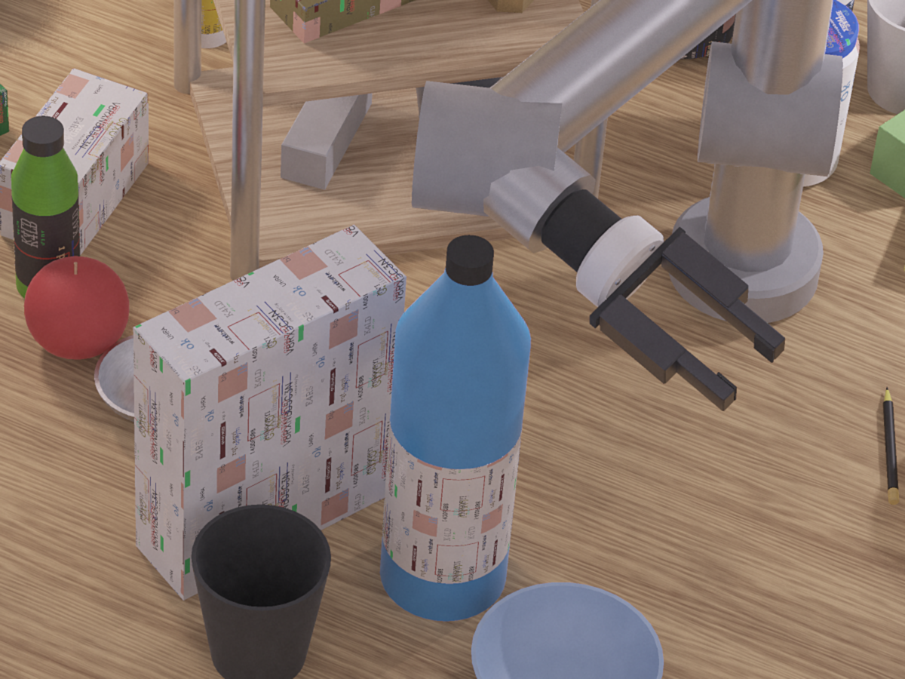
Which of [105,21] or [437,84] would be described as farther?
[105,21]

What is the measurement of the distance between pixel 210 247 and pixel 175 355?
0.39m

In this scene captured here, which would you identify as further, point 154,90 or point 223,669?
point 154,90

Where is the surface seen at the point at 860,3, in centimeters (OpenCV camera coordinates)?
(33.7, -27.8, 285.4)

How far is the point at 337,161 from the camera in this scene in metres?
2.65

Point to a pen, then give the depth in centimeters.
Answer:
(891, 450), 249.1 centimeters

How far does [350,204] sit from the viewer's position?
8.633ft

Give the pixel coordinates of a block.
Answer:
[321,138]

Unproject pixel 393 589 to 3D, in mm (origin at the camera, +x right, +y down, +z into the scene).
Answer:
(-41, 172, 2367)

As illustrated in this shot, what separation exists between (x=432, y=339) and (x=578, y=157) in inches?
16.70

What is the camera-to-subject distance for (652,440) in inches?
98.19

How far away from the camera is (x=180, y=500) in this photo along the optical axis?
7.527 feet

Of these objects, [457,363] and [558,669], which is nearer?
[457,363]

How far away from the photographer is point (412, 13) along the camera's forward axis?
8.317 feet

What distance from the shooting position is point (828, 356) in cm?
256.4

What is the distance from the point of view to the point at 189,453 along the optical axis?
7.417 feet

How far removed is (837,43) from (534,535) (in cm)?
46.2

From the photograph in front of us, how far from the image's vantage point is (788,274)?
8.440 feet

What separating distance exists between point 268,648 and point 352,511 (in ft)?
0.59
